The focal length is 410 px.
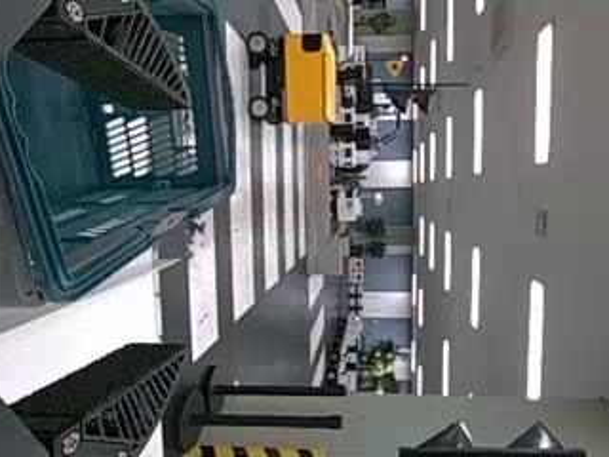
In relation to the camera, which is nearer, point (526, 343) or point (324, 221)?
point (526, 343)

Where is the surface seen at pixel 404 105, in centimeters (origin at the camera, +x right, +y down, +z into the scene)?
(154.8, -189.7, 624.0)

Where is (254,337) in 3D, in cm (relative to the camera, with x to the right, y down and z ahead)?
(-43.9, 97.7, 373.8)

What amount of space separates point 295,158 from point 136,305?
5.145 meters

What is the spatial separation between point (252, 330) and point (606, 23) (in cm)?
362.0

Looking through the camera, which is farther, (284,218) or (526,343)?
(284,218)

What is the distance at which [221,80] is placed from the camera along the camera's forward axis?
460mm

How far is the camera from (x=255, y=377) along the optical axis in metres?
3.790

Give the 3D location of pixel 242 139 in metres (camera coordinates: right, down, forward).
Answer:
(-0.491, -0.718, 3.400)

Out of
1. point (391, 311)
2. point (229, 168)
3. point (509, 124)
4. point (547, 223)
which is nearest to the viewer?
point (229, 168)

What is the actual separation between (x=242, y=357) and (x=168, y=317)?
1348 millimetres

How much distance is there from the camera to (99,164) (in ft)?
1.601

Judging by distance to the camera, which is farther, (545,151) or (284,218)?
(284,218)

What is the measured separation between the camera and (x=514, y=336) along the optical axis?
4.437 meters

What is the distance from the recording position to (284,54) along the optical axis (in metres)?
3.516

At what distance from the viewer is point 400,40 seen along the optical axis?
13022 mm

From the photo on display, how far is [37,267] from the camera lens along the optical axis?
216mm

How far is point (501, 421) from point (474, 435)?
10.08 inches

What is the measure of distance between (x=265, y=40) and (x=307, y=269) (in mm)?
3846

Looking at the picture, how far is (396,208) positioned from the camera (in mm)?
13457

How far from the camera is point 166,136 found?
46.9cm

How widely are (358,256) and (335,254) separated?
281.02 inches

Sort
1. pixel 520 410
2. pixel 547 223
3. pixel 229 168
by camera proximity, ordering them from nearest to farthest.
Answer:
pixel 229 168 → pixel 520 410 → pixel 547 223
